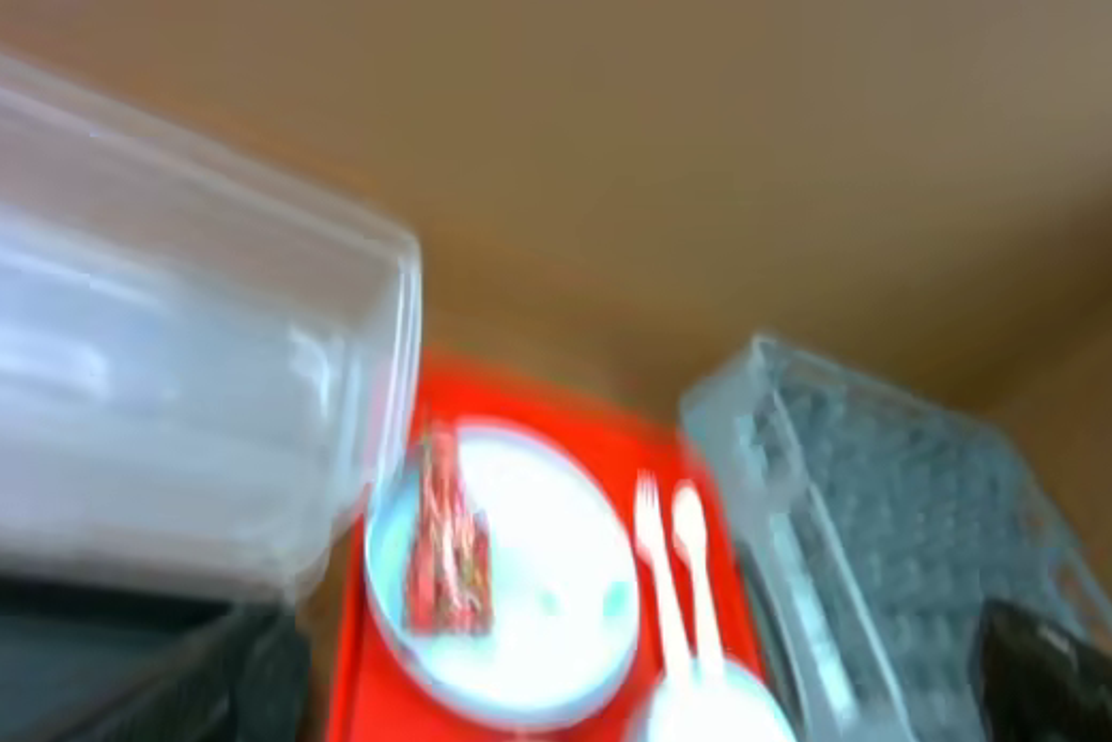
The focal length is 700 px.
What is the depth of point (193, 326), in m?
0.405
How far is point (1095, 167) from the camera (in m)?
0.737
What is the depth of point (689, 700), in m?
0.440
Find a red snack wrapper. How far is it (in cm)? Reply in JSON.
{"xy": [450, 557], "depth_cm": 40.2}
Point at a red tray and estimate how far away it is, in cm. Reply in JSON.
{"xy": [392, 730], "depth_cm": 34.1}
